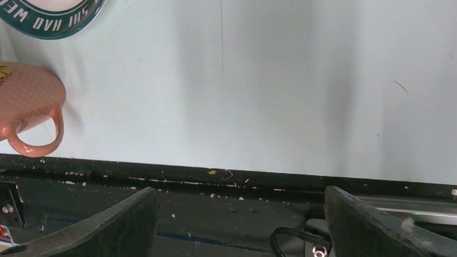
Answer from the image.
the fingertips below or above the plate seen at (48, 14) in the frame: below
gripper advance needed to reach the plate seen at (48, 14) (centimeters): 22.2
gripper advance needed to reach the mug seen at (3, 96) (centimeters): 13.1
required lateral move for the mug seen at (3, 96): left
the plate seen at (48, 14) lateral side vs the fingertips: left
